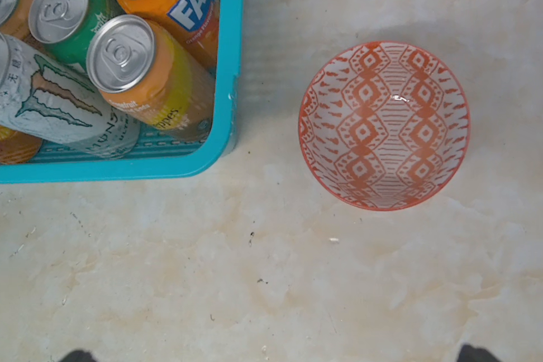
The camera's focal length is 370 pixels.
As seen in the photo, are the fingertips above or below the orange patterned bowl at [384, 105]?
In the photo, the fingertips are below the orange patterned bowl at [384, 105].
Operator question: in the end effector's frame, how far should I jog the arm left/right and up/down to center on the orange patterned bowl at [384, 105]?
Move 8.3 cm to the right and 2.4 cm down.
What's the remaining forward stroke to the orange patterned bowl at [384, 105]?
The orange patterned bowl is 22.0 cm ahead.
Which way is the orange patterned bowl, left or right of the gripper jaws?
Right, as far as I can tell.
